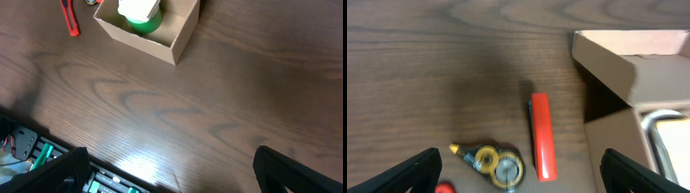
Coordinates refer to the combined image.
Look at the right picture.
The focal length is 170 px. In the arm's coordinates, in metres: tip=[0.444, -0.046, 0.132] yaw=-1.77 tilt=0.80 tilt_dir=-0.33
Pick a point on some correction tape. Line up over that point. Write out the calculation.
Correction tape: pixel (491, 164)
Spot straight below the gripper: (504, 157)
Offset right in the image ≈ -0.016 m
Offset up in the image ≈ -0.008 m
Image right, in the arm's axes = (cos(yaw), sin(yaw)) = (cos(-1.77), sin(-1.77)) = (-0.198, -0.980)
Image up, in the arm's axes = (-sin(yaw), cos(yaw)) = (0.980, -0.198)
Move = offset right × image right + offset up × image up = -0.016 × (-0.198, -0.980) + (-0.008) × (0.980, -0.198) = (-0.005, 0.017) m
Target = tip + move = (0.444, -0.046) + (-0.005, 0.017) = (0.439, -0.029) m
Length of the move = √((-0.005)² + 0.017²) = 0.018 m
Already lined up (within 0.02 m)? 0.018 < 0.02, so yes
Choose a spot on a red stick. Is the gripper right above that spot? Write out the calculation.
Red stick: pixel (542, 135)
Spot straight below the gripper: (504, 157)
Offset right in the image ≈ 0.041 m
Offset up in the image ≈ 0.025 m
Image right, in the arm's axes = (cos(yaw), sin(yaw)) = (cos(-1.77), sin(-1.77)) = (-0.198, -0.980)
Image up, in the arm's axes = (-sin(yaw), cos(yaw)) = (0.980, -0.198)
Move = offset right × image right + offset up × image up = 0.041 × (-0.198, -0.980) + 0.025 × (0.980, -0.198) = (0.016, -0.045) m
Target = tip + move = (0.444, -0.046) + (0.016, -0.045) = (0.460, -0.091) m
Length of the move = √(0.016² + (-0.045)²) = 0.048 m
Lined up (within 0.02 m)? 0.048 ≥ 0.02, so no
